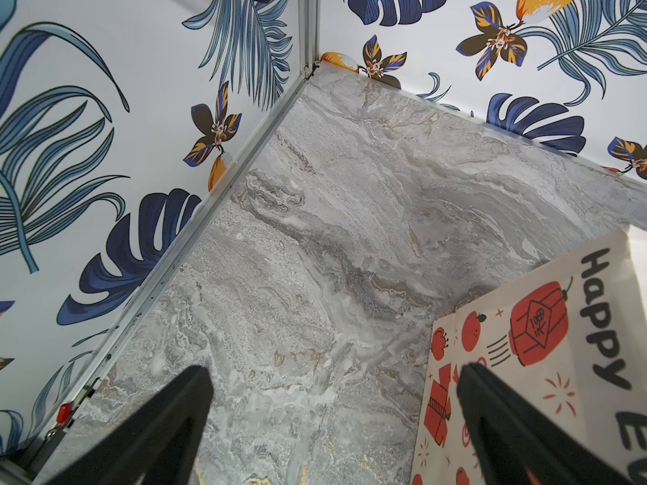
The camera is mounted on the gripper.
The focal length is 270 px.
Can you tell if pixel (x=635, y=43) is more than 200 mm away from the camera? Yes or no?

yes

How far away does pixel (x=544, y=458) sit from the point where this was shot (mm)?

approx. 62 mm

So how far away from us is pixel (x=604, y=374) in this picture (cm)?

approx. 13.0 cm

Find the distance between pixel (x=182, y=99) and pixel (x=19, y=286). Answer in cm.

approx. 24.2 cm

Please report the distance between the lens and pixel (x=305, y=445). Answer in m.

approx. 0.314 m

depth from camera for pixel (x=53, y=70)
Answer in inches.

approx. 8.5 in

